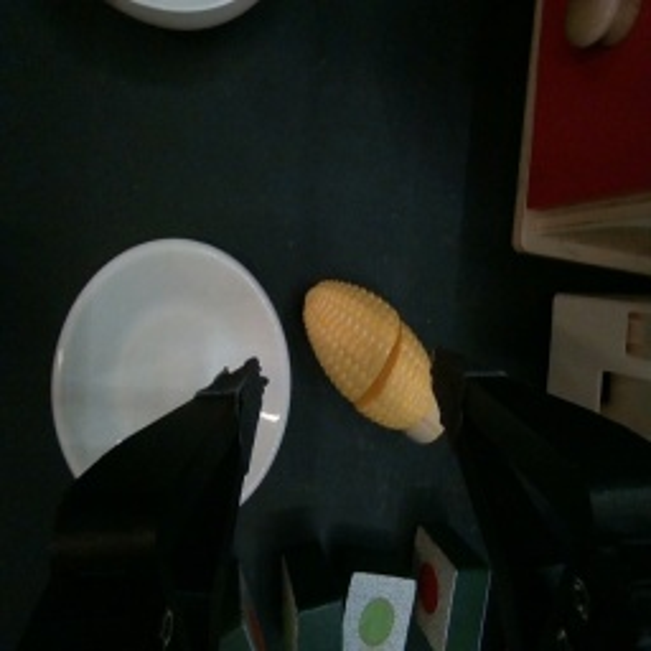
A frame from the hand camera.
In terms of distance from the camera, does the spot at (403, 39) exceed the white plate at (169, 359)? yes
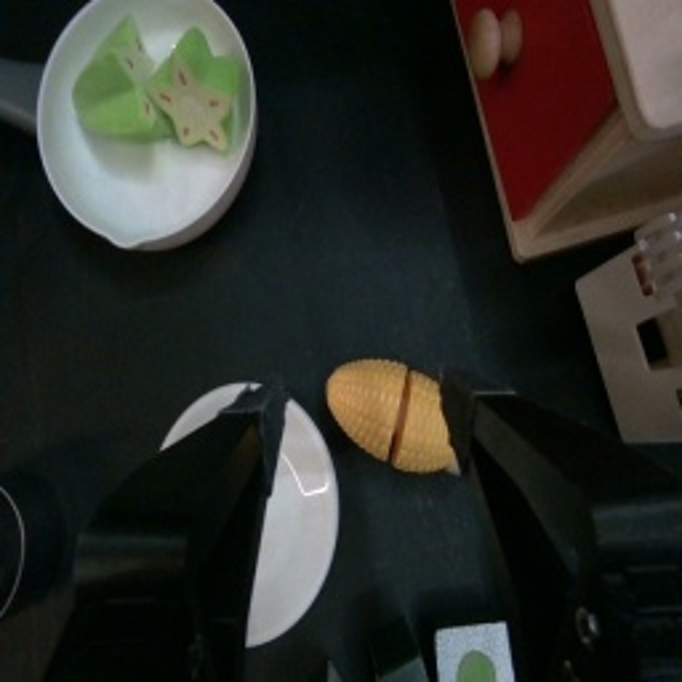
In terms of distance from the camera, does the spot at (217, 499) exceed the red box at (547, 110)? no
